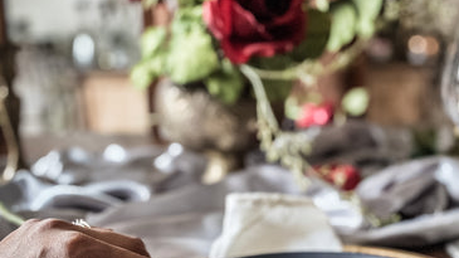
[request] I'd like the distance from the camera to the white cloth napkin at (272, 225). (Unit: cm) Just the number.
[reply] 79.0
